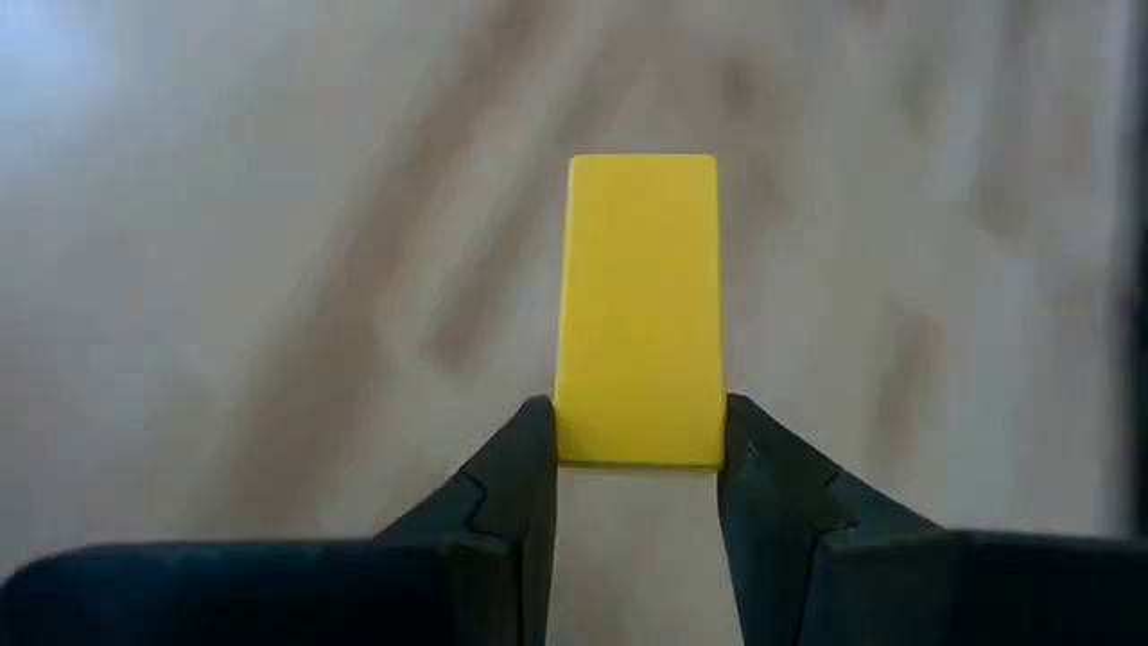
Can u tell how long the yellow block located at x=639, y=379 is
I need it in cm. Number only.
5.6
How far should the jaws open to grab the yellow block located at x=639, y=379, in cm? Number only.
2.7
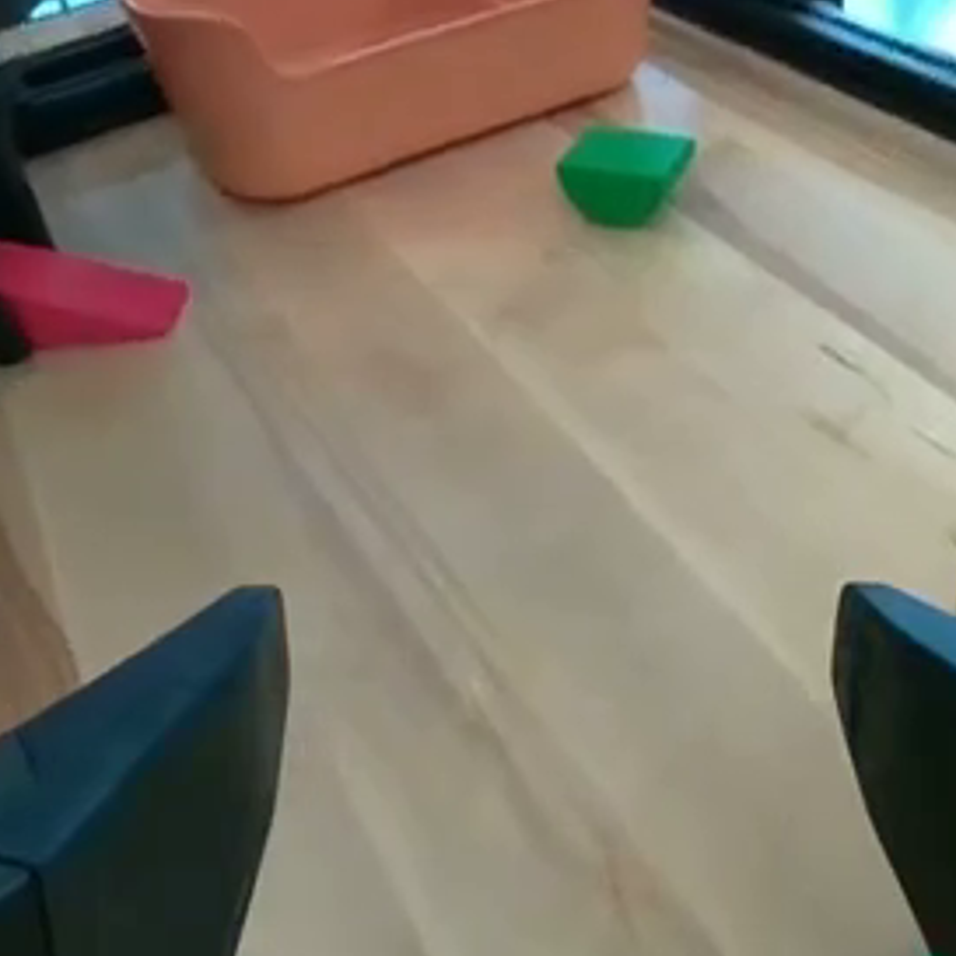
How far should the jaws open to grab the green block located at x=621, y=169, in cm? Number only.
3.8
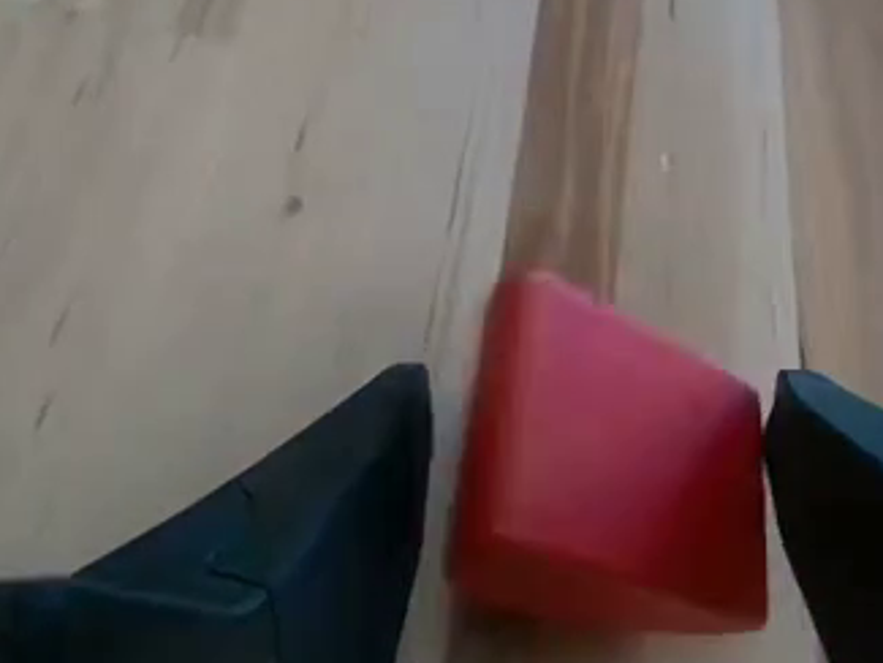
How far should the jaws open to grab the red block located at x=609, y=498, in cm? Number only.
3.4
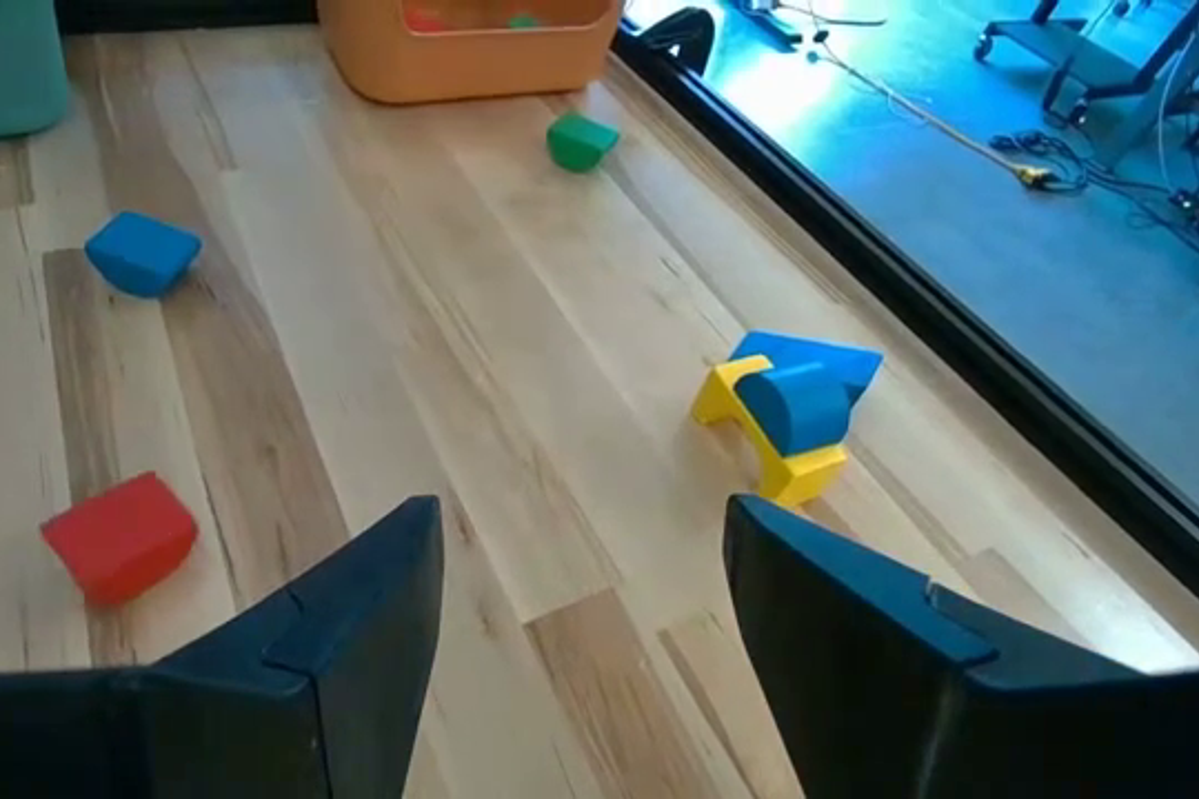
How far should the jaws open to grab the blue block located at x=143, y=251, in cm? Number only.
4.1
